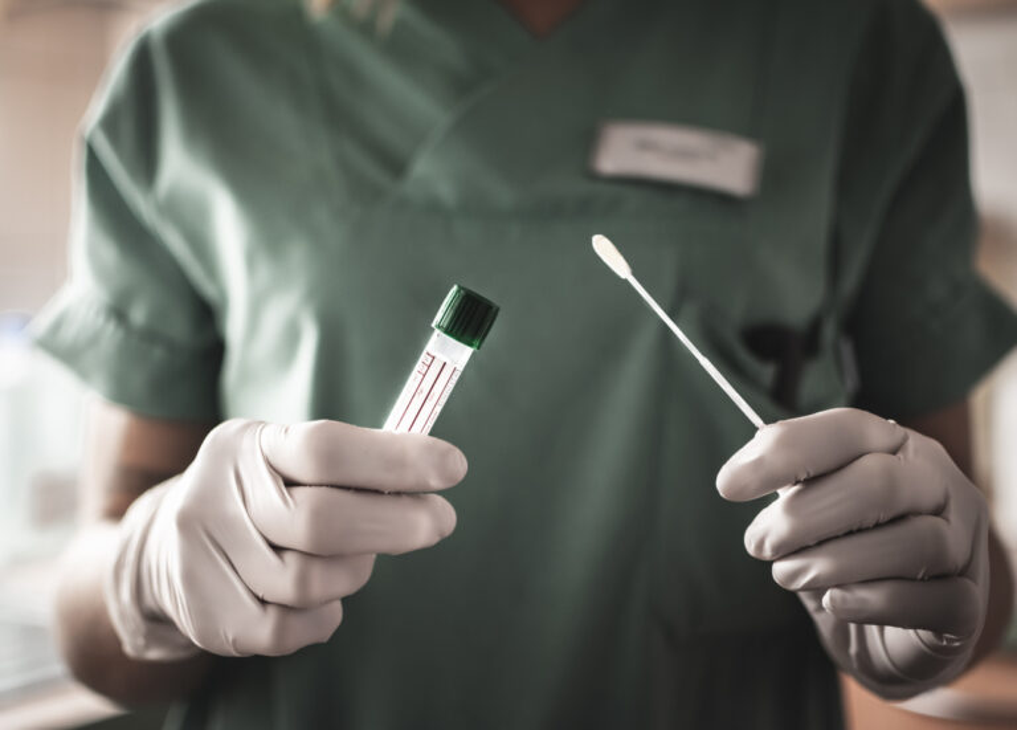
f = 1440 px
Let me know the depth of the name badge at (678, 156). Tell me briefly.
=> It's 65.9 centimeters away.
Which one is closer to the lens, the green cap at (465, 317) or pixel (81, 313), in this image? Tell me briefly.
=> The green cap at (465, 317) is nearer the lens.
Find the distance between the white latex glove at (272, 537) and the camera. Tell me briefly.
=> That's 54.1 centimeters.
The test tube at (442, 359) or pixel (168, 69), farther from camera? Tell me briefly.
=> Pixel (168, 69) is further away.
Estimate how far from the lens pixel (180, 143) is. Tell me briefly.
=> 68.6 centimeters, roughly.
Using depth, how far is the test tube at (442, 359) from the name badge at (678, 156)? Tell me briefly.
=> Roughly 19.8 centimeters.
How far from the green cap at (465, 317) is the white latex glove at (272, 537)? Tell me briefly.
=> About 11.5 centimeters apart.
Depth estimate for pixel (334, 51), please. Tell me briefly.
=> Roughly 70.3 centimeters from the viewpoint.
